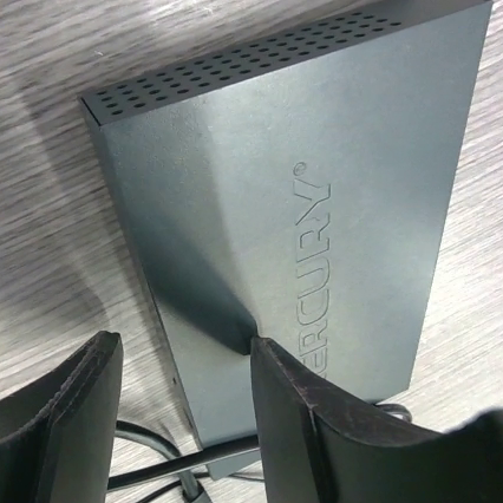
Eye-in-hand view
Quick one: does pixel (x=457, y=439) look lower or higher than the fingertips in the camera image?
lower
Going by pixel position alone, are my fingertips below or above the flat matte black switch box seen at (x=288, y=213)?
below
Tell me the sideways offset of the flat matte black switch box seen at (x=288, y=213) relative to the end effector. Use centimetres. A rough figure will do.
right 3
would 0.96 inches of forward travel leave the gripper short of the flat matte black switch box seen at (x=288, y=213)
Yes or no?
no
